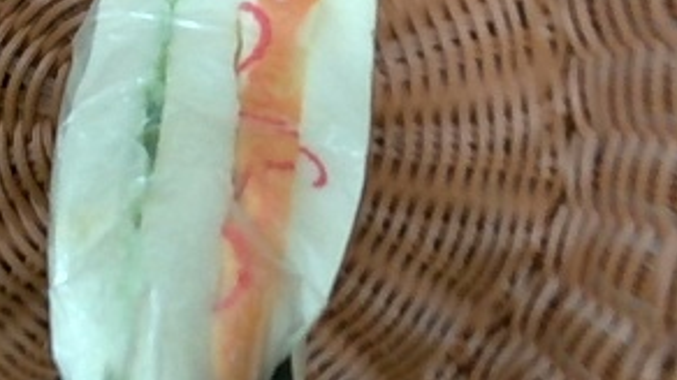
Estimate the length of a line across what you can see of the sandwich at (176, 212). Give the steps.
True size ≈ 4.8 cm
Opposite edges: (52, 205), (353, 222)
Apparent size = √((353 − 52)² + (222 − 205)²) = 301 px
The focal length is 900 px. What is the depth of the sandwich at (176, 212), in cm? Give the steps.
Depth = focal length × true size / apparent size = 900 × 4.8 / 301 = 14.4 cm
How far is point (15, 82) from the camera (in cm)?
23.8
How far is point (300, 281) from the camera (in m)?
0.139
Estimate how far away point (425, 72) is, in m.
0.232
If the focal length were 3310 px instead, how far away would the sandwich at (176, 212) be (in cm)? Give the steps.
Depth = focal length × true size / apparent size = 3310 × 4.8 / 301 = 52.8 cm
